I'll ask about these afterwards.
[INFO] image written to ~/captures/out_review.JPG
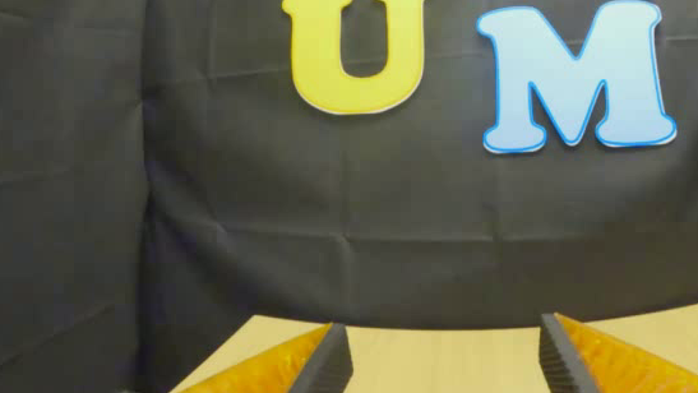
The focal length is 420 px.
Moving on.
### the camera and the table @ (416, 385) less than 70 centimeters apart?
yes

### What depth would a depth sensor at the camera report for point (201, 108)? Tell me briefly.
Point (201, 108) sits about 98.5 centimeters away.

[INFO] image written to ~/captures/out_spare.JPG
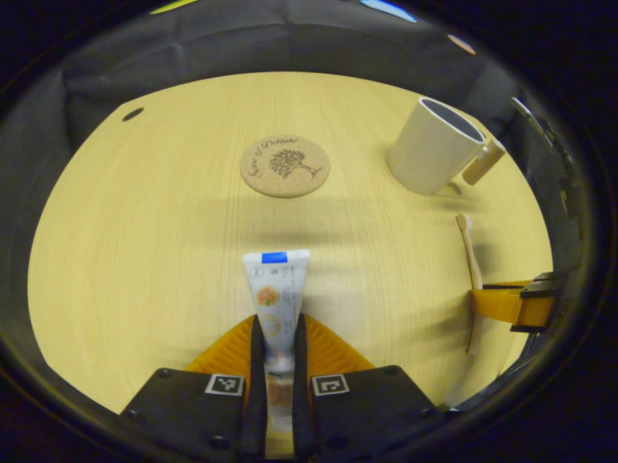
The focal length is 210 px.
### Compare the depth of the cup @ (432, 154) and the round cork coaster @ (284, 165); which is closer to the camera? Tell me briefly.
Closer: the cup

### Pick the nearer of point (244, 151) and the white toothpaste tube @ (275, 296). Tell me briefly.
The white toothpaste tube @ (275, 296), I think.

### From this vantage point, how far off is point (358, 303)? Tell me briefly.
Roughly 16.7 centimeters from the viewpoint.

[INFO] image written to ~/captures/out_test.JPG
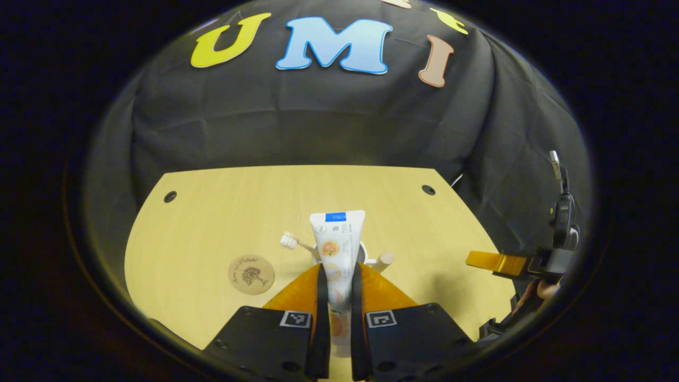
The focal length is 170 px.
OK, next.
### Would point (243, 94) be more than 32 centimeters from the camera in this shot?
yes

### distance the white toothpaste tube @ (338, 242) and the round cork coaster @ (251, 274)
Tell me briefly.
Close to 27.4 centimeters.

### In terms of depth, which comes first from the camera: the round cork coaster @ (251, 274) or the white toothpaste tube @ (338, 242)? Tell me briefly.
The white toothpaste tube is in front.

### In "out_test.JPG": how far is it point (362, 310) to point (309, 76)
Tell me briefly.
Estimated: 67.7 centimeters.

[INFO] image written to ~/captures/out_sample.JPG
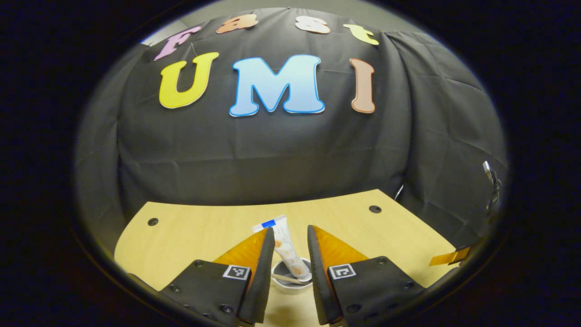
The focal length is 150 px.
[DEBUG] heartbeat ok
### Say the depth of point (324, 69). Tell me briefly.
52.8 centimeters, roughly.

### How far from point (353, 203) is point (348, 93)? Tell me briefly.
Somewhere around 56.7 centimeters.

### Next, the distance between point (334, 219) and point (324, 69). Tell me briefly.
approx 73.4 centimeters

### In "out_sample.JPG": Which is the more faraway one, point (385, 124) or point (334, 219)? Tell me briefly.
That would be point (385, 124).

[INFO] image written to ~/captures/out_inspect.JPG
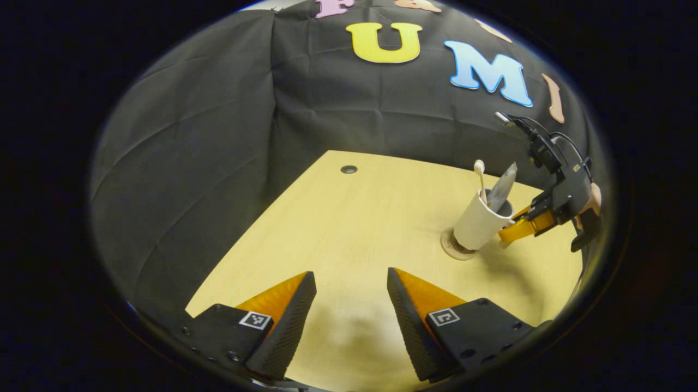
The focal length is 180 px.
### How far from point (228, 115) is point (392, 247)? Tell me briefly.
Looks like 78.4 centimeters.

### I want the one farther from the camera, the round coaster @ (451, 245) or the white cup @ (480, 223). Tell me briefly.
The round coaster is more distant.

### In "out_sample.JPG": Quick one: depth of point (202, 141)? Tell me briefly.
Estimated at 54.8 centimeters.

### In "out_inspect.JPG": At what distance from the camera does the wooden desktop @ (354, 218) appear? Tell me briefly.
Around 39.5 centimeters.

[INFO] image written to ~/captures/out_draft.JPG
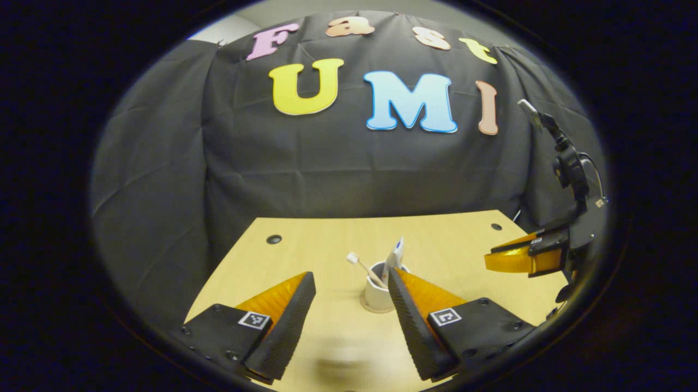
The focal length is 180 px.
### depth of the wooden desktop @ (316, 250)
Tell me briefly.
The depth is 50.5 centimeters.

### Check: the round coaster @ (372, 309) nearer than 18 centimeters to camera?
no

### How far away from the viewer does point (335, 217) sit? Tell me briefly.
I'd say 82.6 centimeters.

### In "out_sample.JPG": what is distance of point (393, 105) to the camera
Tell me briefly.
Roughly 60.6 centimeters.

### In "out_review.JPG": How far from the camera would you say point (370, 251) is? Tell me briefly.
90.7 centimeters, roughly.

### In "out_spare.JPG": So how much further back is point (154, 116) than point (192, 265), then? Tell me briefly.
It's 8.7 centimeters farther away.

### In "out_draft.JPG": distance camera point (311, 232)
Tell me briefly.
Somewhere near 59.1 centimeters.

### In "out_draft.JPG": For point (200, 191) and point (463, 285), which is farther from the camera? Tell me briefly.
I'd go with point (200, 191).

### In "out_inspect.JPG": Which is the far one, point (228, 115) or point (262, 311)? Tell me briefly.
Point (228, 115) is further.

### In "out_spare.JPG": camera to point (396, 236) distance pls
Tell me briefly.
The depth is 19.8 centimeters.

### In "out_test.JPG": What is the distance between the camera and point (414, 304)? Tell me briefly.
7.1 centimeters, roughly.

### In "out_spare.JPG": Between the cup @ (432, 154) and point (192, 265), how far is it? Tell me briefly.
Close to 26.3 centimeters.

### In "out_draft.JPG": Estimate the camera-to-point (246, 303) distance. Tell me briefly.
That's 7.8 centimeters.

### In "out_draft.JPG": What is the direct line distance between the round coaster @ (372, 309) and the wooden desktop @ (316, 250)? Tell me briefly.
roughly 26.9 centimeters

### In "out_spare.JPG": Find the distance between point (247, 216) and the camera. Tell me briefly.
I'd estimate 18.9 centimeters.

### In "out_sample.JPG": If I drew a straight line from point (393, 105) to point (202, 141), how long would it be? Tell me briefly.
102.7 centimeters or so.

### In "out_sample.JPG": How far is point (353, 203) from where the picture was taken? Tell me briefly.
53.5 centimeters, roughly.

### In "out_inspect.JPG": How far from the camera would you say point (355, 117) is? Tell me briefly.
Point (355, 117) sits about 71.3 centimeters away.

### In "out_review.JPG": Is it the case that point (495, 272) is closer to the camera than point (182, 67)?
yes

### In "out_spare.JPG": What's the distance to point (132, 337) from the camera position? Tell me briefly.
About 11.7 centimeters.

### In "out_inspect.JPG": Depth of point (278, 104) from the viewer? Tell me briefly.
Approximately 76.1 centimeters.

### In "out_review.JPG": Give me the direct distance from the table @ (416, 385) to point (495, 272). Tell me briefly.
37.4 centimeters

